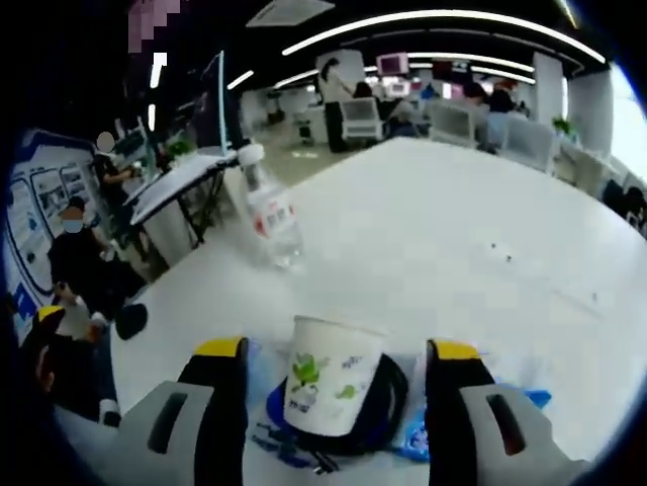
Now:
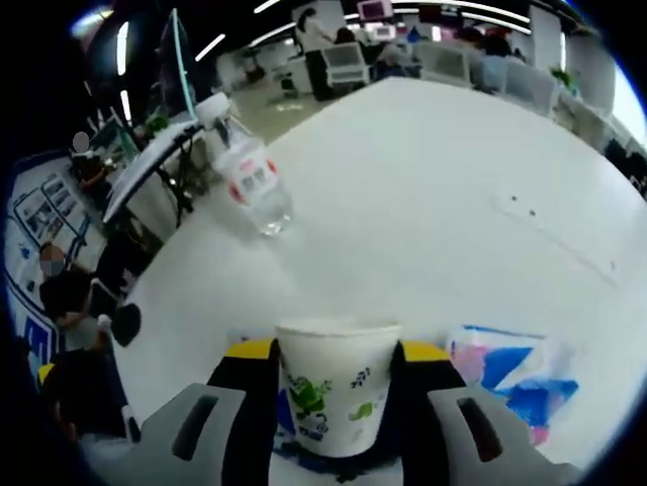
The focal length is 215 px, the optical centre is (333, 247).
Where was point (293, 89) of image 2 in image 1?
[310, 137]
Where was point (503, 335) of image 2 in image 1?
hidden
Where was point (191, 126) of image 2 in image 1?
[224, 161]
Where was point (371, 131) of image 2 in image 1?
[375, 188]
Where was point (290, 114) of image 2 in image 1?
[307, 162]
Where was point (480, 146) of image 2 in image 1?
[469, 202]
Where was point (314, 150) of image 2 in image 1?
[325, 201]
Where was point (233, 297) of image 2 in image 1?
[242, 311]
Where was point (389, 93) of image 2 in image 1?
[399, 152]
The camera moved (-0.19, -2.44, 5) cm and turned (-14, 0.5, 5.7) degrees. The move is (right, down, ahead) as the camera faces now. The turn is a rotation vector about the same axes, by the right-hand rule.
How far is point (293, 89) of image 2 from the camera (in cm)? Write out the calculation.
In image 1: (310, 137)
Lens distortion: too large to triangulate
Depth by eye ≈ 326.8 cm
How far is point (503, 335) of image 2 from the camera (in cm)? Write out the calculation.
In image 1: hidden, so can't triangulate
Depth by eye ≈ 12.6 cm
